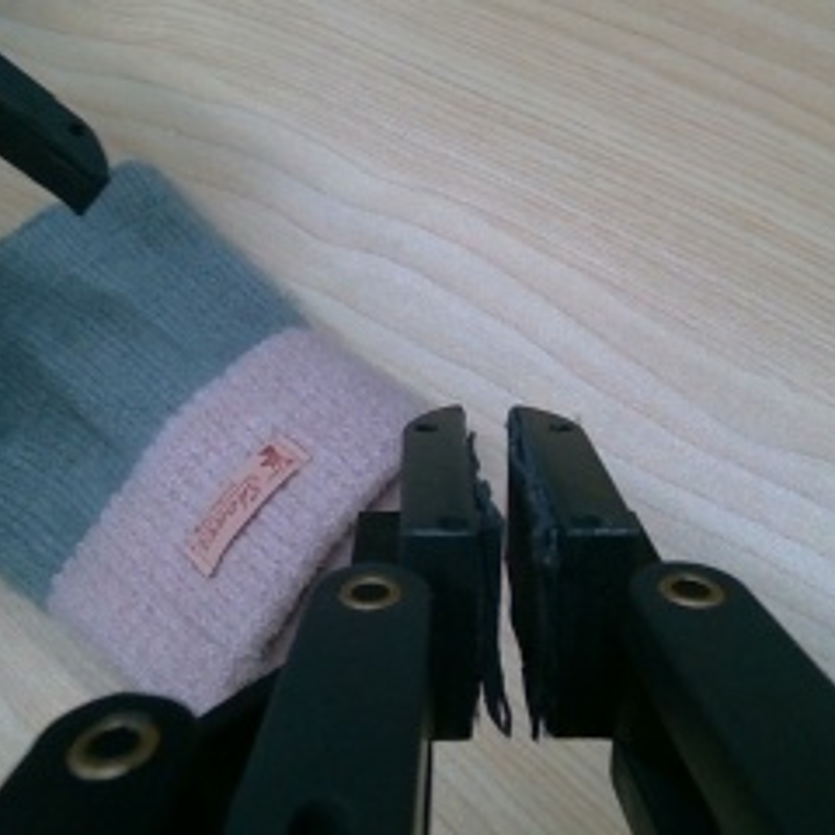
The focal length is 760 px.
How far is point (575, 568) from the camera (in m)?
0.075
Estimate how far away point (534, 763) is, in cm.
16.2
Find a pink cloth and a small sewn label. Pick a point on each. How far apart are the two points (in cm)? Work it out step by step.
Pink cloth: pixel (186, 627), depth ≈ 14.9 cm
Small sewn label: pixel (280, 460), depth ≈ 15.8 cm
Gap in the image plane ≈ 3.7 cm
Depth gap = 15.8 − 14.9 = 0.9 cm
Straight-line distance = √(gap in the image plane² + depth gap²) = √(3.7² + 0.9²) = 3.8 cm
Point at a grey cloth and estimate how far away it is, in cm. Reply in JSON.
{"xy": [85, 321], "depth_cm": 20.4}
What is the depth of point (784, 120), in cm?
22.3
